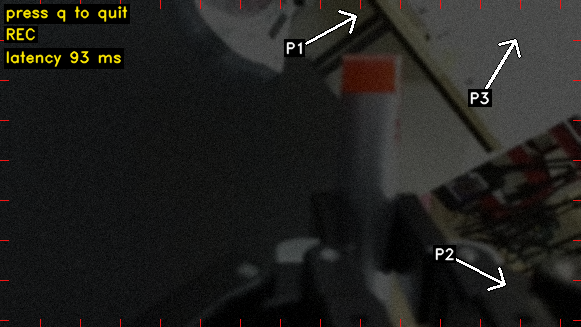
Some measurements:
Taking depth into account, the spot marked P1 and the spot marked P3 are 0.62m apart.
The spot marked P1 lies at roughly 2.31m from the camera.
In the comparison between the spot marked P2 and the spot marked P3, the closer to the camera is the spot marked P2.
